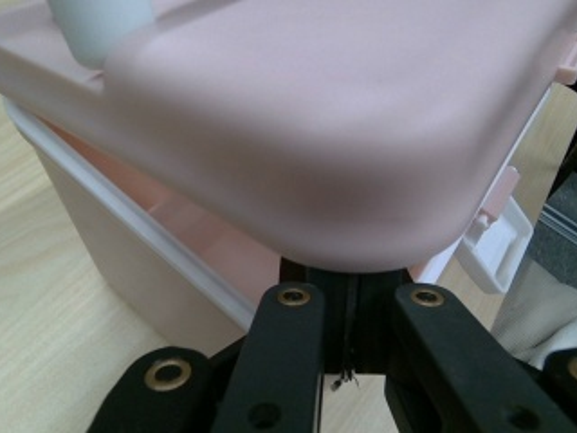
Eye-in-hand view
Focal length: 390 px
What distance is there between pixel (496, 253) and the latch at (500, 244)? Answer in a sentence.
Answer:
The actual distance between pixel (496, 253) and the latch at (500, 244) is close to 0.6 cm.
The latch at (500, 244) or pixel (258, 347), which one's closer? Answer in a sentence.
Answer:
Looking at pixel (258, 347) and the latch at (500, 244), the camera sits closer to pixel (258, 347).
Checking: how far is pixel (395, 307) from my camera right now? Answer in a sentence.
Answer:
In camera coordinates, pixel (395, 307) has a depth of 7.2 cm.
